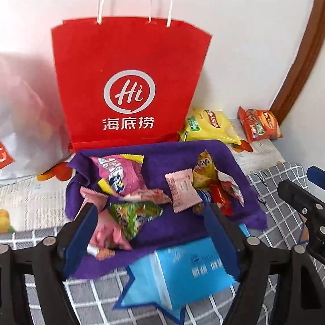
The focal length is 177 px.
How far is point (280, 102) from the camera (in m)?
0.504
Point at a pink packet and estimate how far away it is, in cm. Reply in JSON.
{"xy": [117, 172], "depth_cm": 26.6}
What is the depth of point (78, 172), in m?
0.300
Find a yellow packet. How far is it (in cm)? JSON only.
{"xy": [204, 171], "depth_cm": 33.1}
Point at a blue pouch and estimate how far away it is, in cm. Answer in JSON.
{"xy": [183, 270], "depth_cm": 19.3}
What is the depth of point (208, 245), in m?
0.217
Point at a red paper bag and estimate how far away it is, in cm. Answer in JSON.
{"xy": [129, 87], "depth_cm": 25.9}
